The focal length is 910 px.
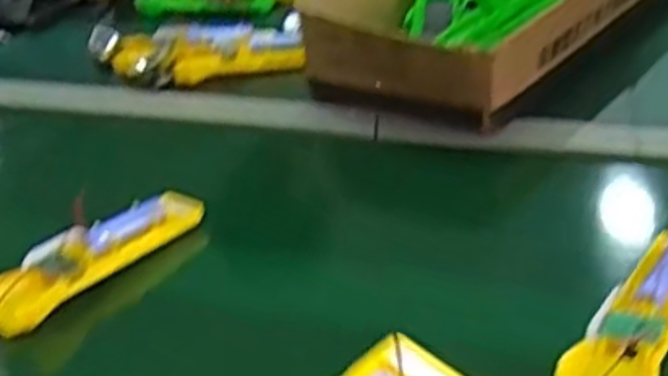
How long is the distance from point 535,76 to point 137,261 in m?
0.360

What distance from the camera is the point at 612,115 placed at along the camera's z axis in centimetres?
75.0

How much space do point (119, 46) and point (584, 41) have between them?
19.20 inches

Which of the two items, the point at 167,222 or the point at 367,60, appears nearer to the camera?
the point at 167,222

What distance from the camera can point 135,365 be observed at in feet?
4.876

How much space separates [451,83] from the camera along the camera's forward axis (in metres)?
0.735

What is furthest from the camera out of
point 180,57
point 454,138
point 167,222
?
point 180,57

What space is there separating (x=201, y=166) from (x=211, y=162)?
16mm

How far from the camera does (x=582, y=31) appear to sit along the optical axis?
808mm

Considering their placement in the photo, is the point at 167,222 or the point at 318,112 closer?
the point at 167,222

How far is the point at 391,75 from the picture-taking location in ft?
2.542

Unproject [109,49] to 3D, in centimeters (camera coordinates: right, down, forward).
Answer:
(-23.1, -14.3, 99.6)

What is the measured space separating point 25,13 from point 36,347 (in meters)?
0.599

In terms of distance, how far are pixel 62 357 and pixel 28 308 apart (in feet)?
0.159

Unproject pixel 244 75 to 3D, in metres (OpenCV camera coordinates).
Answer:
(-0.088, -0.112, 0.940)

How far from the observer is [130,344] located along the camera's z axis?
148.3cm

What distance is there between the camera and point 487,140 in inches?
29.82

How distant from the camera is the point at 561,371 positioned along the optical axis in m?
0.484

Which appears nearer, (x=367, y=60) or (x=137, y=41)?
(x=367, y=60)

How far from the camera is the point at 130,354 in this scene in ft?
4.894

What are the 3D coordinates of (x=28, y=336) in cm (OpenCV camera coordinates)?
(-20.8, 10.3, 64.7)

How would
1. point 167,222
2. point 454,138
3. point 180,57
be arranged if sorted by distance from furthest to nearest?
point 180,57 > point 454,138 > point 167,222

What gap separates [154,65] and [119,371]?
70.5cm
